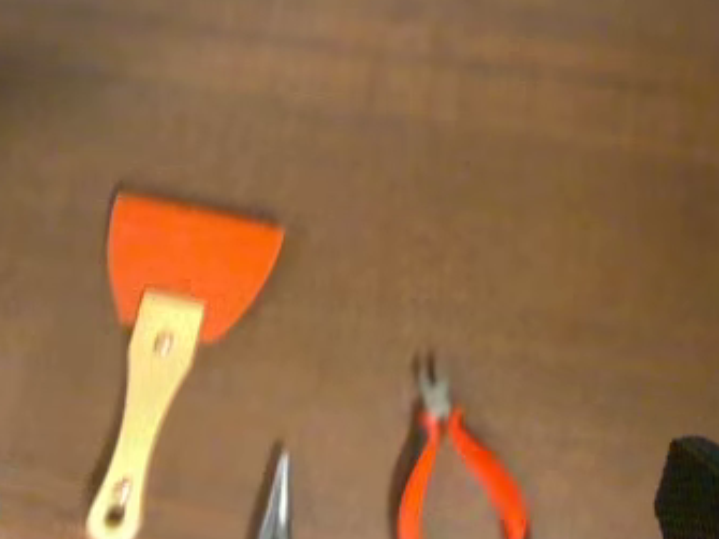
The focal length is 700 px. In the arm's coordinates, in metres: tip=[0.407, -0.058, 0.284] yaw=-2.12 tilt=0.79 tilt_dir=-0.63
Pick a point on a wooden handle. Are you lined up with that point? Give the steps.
Wooden handle: pixel (168, 338)
Spot straight below the gripper: (280, 475)
Error right in the picture ≈ -0.063 m
Error up in the picture ≈ 0.070 m
Picture right, in the arm's axes = (cos(yaw), sin(yaw)) = (cos(-2.12), sin(-2.12)) = (-0.522, -0.853)
Picture up, in the arm's axes = (-sin(yaw), cos(yaw)) = (0.853, -0.522)
Move = error right * picture right + error up * picture up = -0.063 * (-0.522, -0.853) + 0.070 * (0.853, -0.522) = (0.093, 0.017) m
Goal = tip + move = (0.407, -0.058) + (0.093, 0.017) = (0.500, -0.041) m
Length of the move = sqrt(0.093^2 + 0.017^2) = 0.095 m
Lined up (within 0.02 m)? 0.095 >= 0.02, so no
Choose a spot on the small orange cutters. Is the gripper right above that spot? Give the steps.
Small orange cutters: pixel (490, 479)
Spot straight below the gripper: (280, 475)
Error right in the picture ≈ 0.112 m
Error up in the picture ≈ -0.001 m
Picture right, in the arm's axes = (cos(yaw), sin(yaw)) = (cos(-2.12), sin(-2.12)) = (-0.522, -0.853)
Picture up, in the arm's axes = (-sin(yaw), cos(yaw)) = (0.853, -0.522)
Move = error right * picture right + error up * picture up = 0.112 * (-0.522, -0.853) + (-0.001) * (0.853, -0.522) = (-0.059, -0.095) m
Goal = tip + move = (0.407, -0.058) + (-0.059, -0.095) = (0.348, -0.153) m
Length of the move = sqrt((-0.059)^2 + (-0.095)^2) = 0.112 m
Lined up (within 0.02 m)? 0.112 >= 0.02, so no
